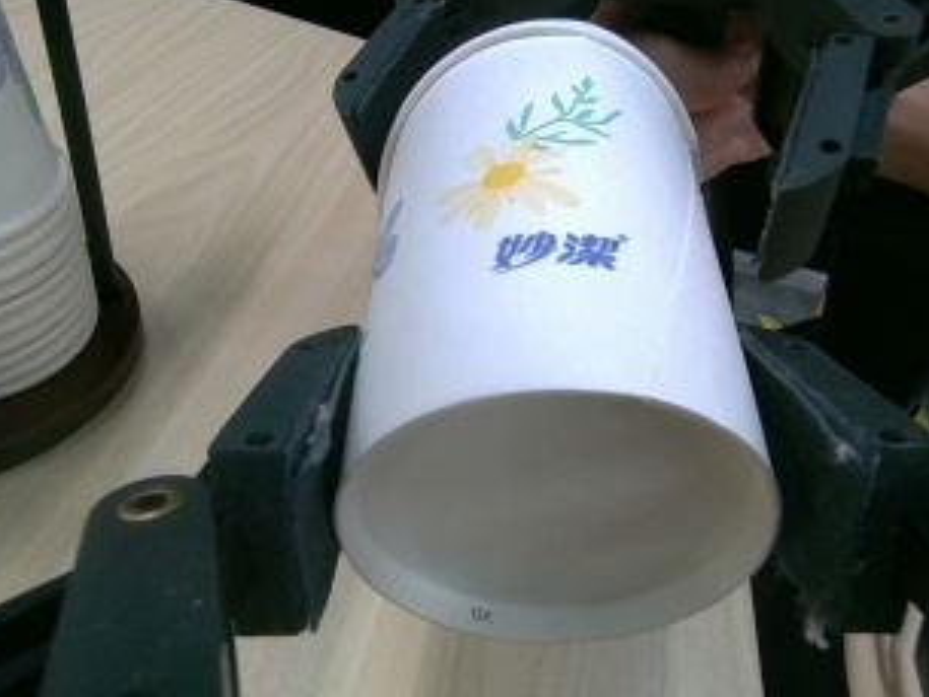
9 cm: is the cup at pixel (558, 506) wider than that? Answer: No.
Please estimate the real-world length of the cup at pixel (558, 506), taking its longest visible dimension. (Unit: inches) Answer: Roughly 3.5 in at its longest.
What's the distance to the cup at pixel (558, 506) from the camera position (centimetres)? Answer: Close to 7.1 cm.
